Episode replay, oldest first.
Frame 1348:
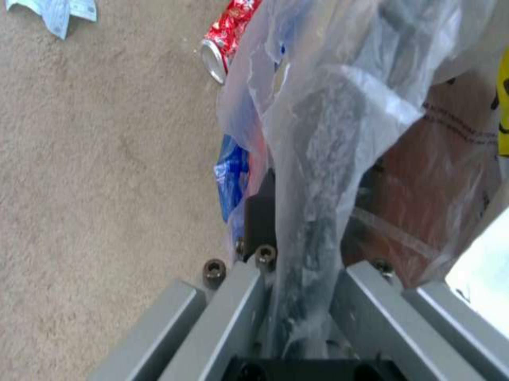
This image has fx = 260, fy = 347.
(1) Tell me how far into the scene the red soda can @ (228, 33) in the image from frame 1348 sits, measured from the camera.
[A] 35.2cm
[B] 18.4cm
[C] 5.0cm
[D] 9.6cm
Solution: A
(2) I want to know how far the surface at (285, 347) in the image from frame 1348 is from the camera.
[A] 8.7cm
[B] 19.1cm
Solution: A
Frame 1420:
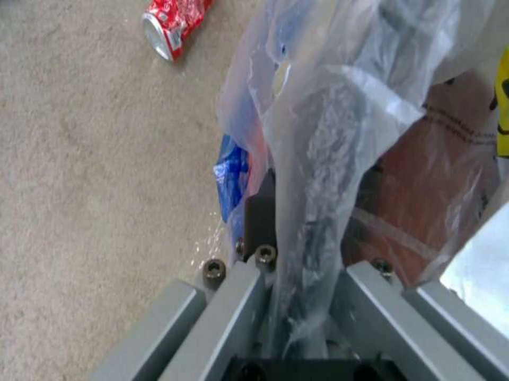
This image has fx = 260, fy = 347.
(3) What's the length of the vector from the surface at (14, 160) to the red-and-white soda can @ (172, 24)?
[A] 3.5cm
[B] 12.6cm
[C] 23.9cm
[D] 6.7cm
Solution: C
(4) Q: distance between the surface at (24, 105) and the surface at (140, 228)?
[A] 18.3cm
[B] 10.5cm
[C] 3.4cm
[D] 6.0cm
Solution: A
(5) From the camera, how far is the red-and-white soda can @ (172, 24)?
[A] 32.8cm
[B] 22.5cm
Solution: A
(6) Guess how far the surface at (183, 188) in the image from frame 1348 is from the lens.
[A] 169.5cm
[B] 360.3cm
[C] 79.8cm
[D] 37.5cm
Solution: D
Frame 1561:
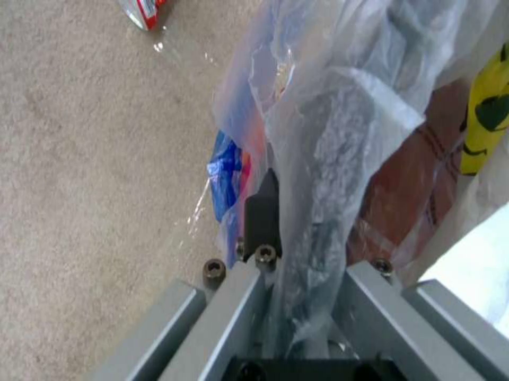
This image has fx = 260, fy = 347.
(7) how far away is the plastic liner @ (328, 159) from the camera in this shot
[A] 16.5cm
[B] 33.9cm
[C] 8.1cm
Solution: C
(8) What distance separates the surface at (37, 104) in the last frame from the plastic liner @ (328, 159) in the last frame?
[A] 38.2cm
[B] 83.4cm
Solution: A
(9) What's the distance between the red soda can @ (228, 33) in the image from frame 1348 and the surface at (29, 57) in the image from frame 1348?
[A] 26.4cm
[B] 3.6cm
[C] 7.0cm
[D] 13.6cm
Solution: A
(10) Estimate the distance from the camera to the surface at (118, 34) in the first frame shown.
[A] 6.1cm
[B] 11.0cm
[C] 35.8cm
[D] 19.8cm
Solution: C
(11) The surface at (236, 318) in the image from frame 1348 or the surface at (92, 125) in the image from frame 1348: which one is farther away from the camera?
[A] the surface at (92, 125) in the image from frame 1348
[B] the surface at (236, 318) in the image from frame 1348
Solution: A
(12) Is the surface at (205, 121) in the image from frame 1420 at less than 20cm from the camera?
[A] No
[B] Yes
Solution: A
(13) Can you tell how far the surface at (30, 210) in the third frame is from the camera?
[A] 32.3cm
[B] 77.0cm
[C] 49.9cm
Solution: A
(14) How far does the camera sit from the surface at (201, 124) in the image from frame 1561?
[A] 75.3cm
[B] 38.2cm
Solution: B
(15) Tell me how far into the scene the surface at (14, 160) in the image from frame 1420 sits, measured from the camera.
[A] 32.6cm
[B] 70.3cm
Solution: A
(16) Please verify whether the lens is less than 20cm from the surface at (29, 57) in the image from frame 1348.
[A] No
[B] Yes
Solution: A
